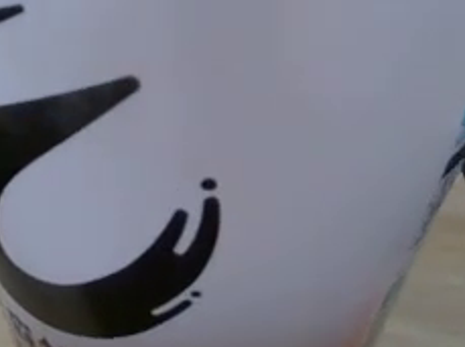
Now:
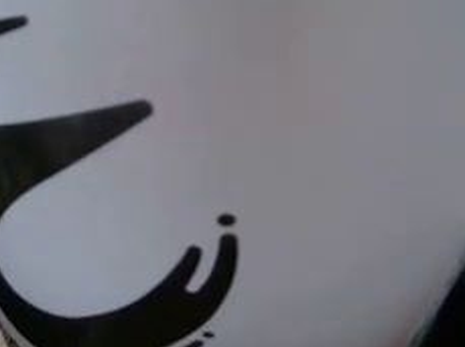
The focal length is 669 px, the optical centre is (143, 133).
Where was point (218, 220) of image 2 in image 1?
moved
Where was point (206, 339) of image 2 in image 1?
moved
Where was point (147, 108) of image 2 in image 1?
moved
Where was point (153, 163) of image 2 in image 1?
moved
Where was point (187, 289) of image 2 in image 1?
moved
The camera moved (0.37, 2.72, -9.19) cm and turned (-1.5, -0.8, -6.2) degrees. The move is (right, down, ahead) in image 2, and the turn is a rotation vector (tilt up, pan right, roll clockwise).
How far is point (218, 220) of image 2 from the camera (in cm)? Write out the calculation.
Match in image 1: it moved, so can't triangulate
Estimated depth ≈ 6.3 cm
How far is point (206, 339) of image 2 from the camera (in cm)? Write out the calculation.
Match in image 1: it moved, so can't triangulate
Estimated depth ≈ 7.0 cm
